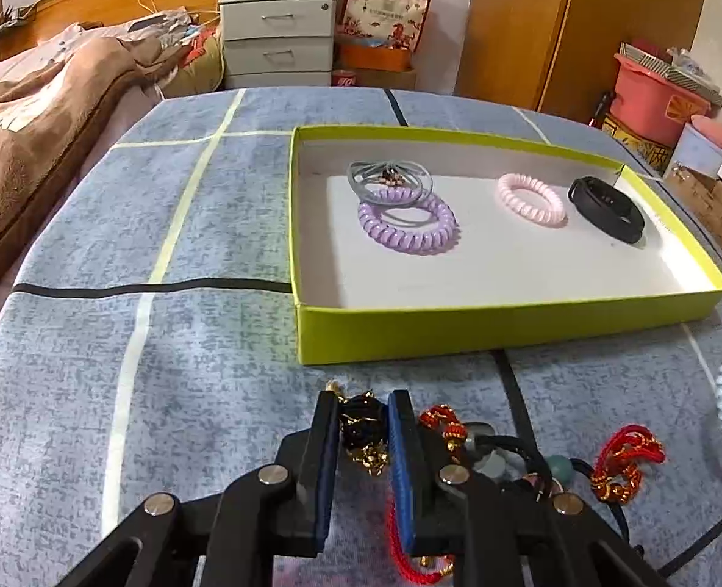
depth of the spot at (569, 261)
About 200 mm from the camera.
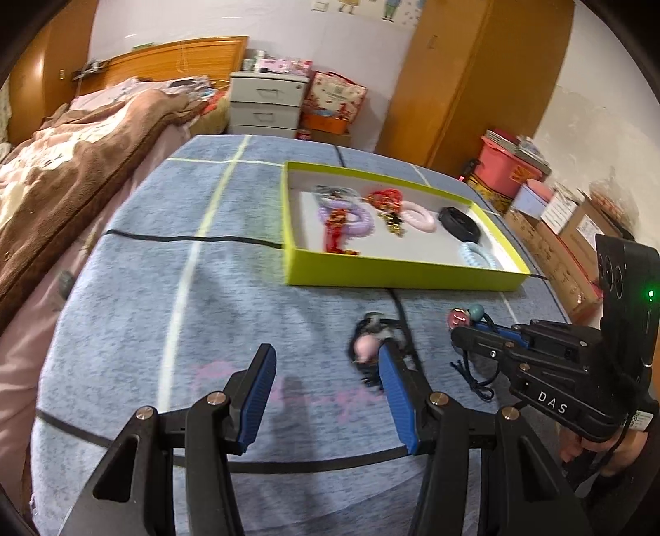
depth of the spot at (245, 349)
About 140 mm from the camera.
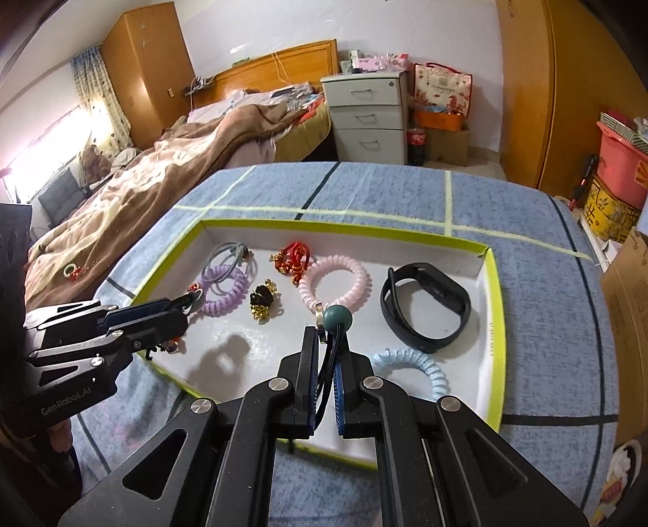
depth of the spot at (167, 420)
About 134 mm from the camera.
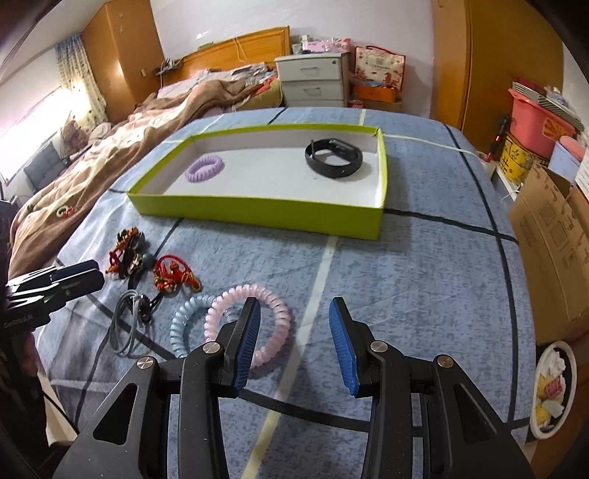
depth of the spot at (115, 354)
About 124 mm from the camera.
